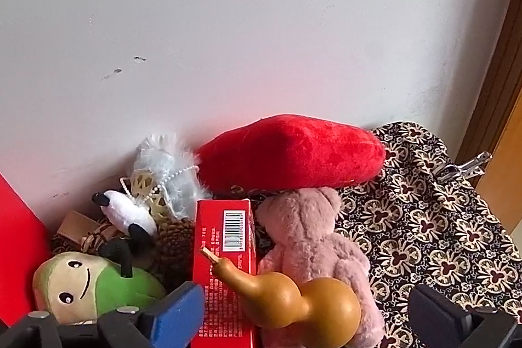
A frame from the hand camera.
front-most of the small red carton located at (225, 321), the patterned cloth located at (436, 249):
small red carton
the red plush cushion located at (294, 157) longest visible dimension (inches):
7
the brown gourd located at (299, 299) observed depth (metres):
0.28
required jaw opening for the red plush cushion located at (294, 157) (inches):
3
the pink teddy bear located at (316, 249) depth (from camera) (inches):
14
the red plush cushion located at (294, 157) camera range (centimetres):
35
